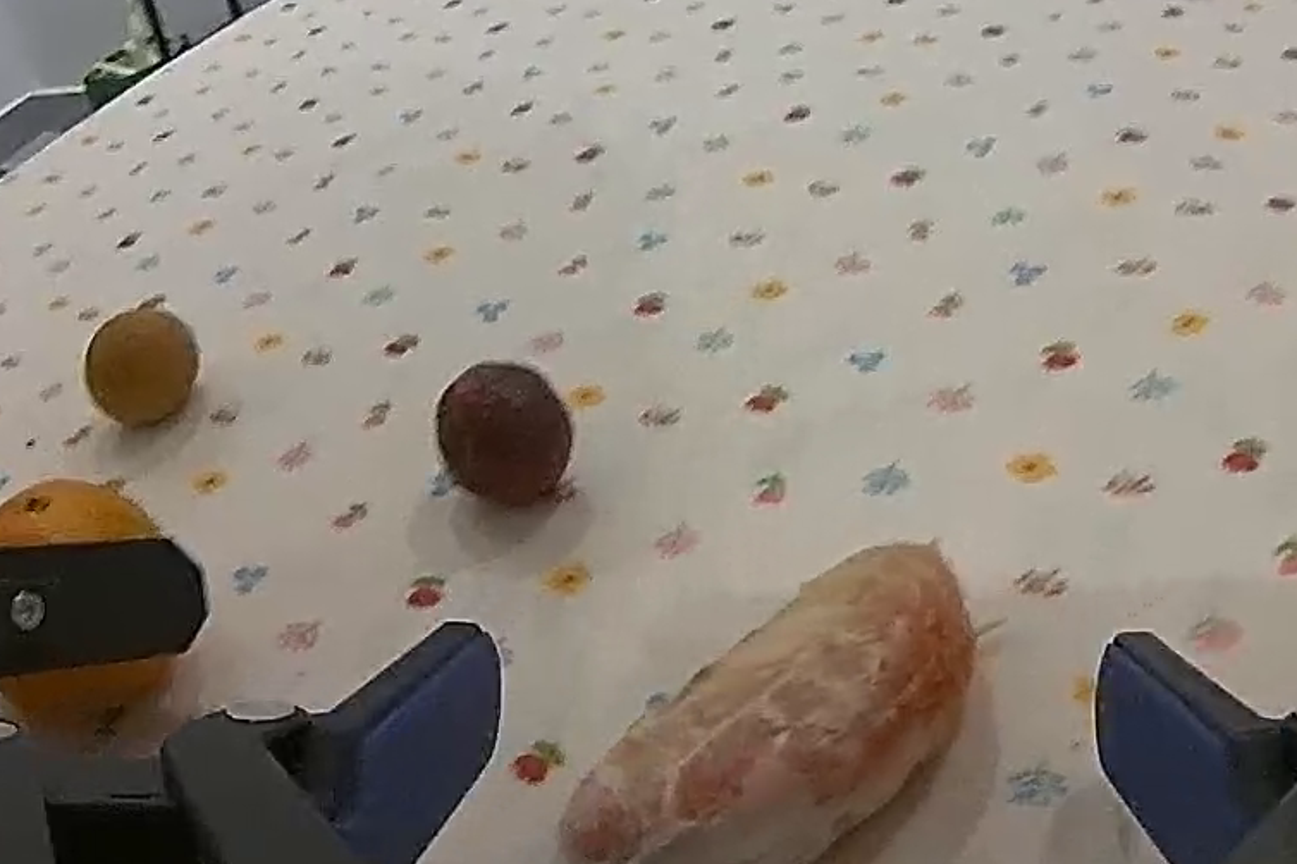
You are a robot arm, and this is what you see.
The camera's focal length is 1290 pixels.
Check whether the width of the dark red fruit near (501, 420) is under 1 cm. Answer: no
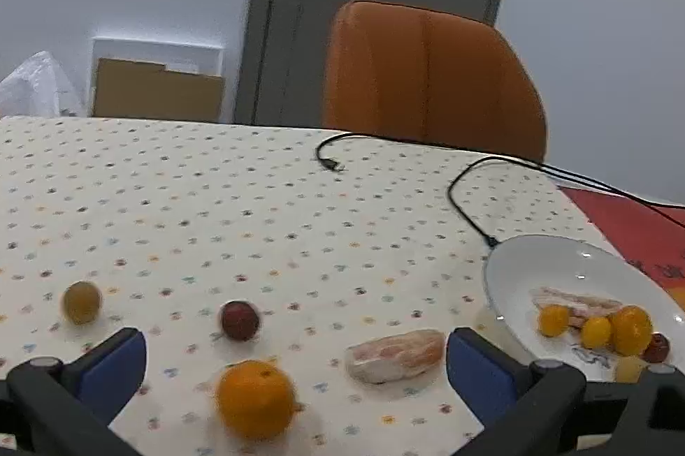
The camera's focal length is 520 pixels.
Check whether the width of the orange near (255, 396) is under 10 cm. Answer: yes
